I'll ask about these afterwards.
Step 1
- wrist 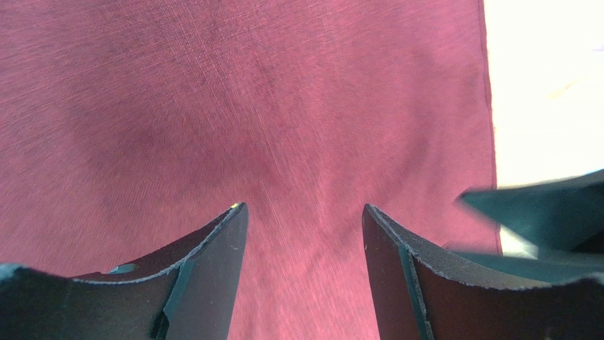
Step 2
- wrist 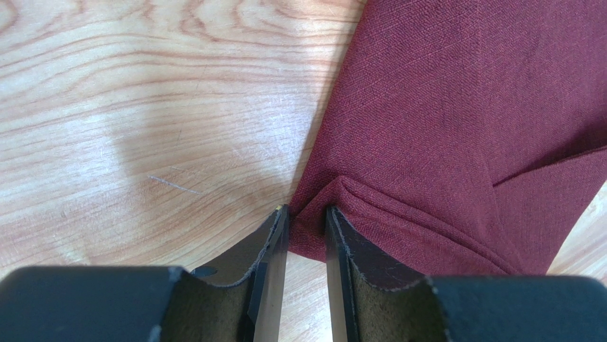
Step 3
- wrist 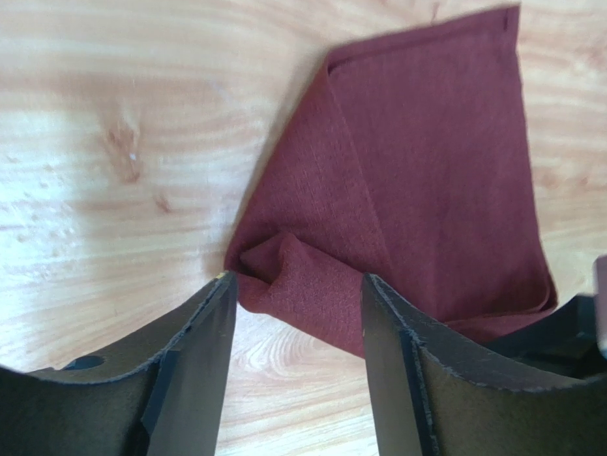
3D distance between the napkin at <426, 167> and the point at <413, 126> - 0.029m
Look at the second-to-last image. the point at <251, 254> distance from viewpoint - 0.086m
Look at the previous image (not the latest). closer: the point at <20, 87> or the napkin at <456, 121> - The point at <20, 87>
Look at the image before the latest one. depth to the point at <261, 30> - 0.129m
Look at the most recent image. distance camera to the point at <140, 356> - 0.077m
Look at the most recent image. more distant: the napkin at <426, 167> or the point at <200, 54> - The napkin at <426, 167>
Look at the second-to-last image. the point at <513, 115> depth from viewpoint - 0.203m
